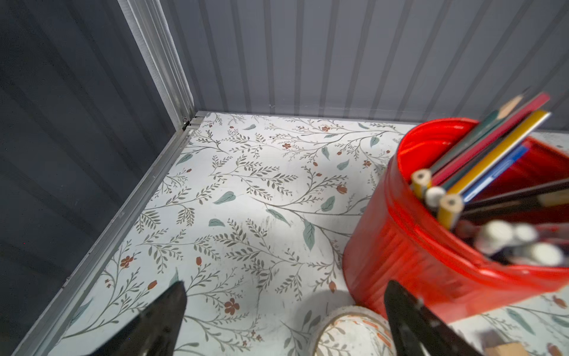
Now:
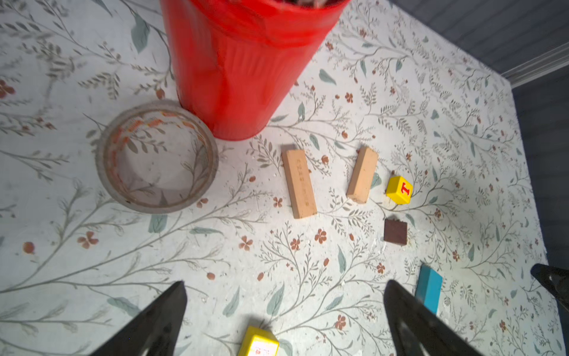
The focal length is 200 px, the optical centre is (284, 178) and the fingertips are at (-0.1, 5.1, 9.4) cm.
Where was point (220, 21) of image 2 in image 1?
[474, 277]
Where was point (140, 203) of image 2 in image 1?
out of view
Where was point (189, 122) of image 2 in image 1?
[373, 322]
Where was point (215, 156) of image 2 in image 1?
out of view
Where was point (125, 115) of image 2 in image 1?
[321, 325]
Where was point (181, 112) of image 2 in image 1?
[365, 312]
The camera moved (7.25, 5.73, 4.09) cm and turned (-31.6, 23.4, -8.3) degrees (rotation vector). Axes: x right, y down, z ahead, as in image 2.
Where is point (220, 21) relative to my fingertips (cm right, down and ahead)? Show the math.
Match in image 1: (474, 277)
Lens distortion: small, but non-square pixels can throw off triangulation
Depth ≈ 9.2 cm
Right of the camera ≈ -3.0 cm
Down from the camera ≈ -6.8 cm
Offset = (right, down, depth) - fingertips = (-3.0, -6.8, 9.2) - (-0.1, 5.1, 9.4) = (-2.9, -11.9, -0.2) cm
Between the fingers? no
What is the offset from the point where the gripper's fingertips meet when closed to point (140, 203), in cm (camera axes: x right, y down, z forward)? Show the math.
Match in image 1: out of view, so can't triangulate
Depth ≈ 16.4 cm
Right of the camera = (x - centre x) * depth / focal length = (140 - 284) * 16.4 / 200 = -11.8 cm
Down from the camera = (y - centre y) * depth / focal length = (203 - 178) * 16.4 / 200 = 2.0 cm
Offset = (right, down, depth) - fingertips = (-11.8, 2.0, 16.4) - (-0.1, 5.1, 9.4) = (-11.7, -3.1, 7.0) cm
Between the fingers? no
